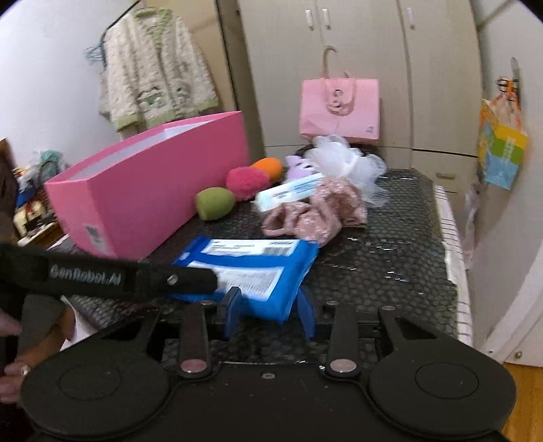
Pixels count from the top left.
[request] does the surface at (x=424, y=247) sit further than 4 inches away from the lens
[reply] Yes.
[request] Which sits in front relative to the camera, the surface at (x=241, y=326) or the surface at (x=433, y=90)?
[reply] The surface at (x=241, y=326).
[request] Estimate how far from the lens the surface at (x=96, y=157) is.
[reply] 14.0 inches.
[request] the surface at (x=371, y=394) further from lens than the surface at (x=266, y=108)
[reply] No.
